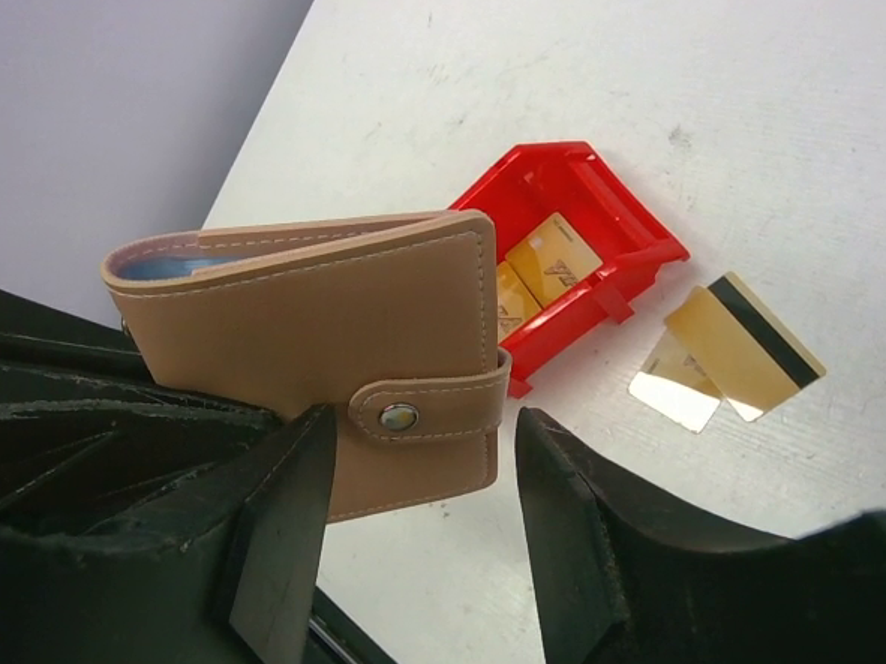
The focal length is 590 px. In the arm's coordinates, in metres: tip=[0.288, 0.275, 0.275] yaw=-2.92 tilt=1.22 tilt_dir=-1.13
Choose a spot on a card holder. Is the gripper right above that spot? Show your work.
Card holder: pixel (365, 317)
Spot straight below the gripper: (424, 418)
Offset right in the picture ≈ 0.006 m, ignoring height (the point only appears left of the landing spot because of the viewpoint)
Offset up in the picture ≈ 0.016 m
Picture right, in the arm's axes = (cos(yaw), sin(yaw)) = (cos(-2.92), sin(-2.92)) = (-0.976, -0.220)
Picture up, in the arm's axes = (-sin(yaw), cos(yaw)) = (0.220, -0.976)
Move = offset right · picture right + offset up · picture up = 0.006 · (-0.976, -0.220) + 0.016 · (0.220, -0.976) = (-0.002, -0.017) m
Target = tip + move = (0.288, 0.275) + (-0.002, -0.017) = (0.286, 0.258) m
Distance to move = √((-0.002)² + (-0.017)²) = 0.017 m
Lined up (within 0.02 m)? 0.017 < 0.02, so yes
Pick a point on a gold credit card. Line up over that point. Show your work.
Gold credit card: pixel (757, 361)
Spot straight below the gripper: (424, 418)
Offset right in the picture ≈ 0.070 m
Offset up in the picture ≈ 0.070 m
Picture right, in the arm's axes = (cos(yaw), sin(yaw)) = (cos(-2.92), sin(-2.92)) = (-0.976, -0.220)
Picture up, in the arm's axes = (-sin(yaw), cos(yaw)) = (0.220, -0.976)
Move = offset right · picture right + offset up · picture up = 0.070 · (-0.976, -0.220) + 0.070 · (0.220, -0.976) = (-0.053, -0.084) m
Target = tip + move = (0.288, 0.275) + (-0.053, -0.084) = (0.235, 0.191) m
Distance to move = √((-0.053)² + (-0.084)²) = 0.099 m
Lined up before the move (within 0.02 m)? 0.099 ≥ 0.02, so no
